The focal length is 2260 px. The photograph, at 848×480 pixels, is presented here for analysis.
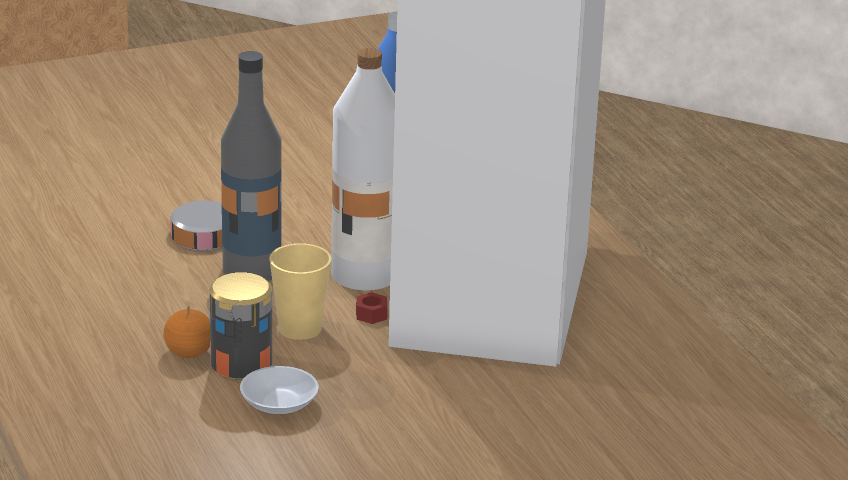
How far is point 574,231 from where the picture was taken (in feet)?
8.980

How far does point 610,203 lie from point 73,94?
68.68 inches

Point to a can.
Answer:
[198,225]

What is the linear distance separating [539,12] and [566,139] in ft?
0.519

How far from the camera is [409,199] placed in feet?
8.747

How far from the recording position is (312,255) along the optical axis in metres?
2.783

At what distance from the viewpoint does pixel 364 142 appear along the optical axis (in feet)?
9.140

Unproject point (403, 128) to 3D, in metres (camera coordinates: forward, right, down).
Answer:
(2.623, -0.024, -0.129)

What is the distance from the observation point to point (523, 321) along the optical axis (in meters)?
2.717

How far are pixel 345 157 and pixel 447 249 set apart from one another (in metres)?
0.206

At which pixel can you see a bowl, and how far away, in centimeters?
(279,389), 266.8 centimeters

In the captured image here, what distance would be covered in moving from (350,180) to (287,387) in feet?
0.973

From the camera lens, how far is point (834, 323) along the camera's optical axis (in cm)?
443.0

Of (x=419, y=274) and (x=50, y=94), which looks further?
(x=50, y=94)

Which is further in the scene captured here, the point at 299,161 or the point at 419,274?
the point at 299,161

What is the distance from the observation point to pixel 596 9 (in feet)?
8.831

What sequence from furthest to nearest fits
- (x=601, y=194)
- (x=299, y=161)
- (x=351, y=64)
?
(x=601, y=194) > (x=351, y=64) > (x=299, y=161)

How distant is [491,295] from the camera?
8.884 feet

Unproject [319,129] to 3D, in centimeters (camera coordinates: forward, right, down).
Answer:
(329.3, -15.2, -16.1)
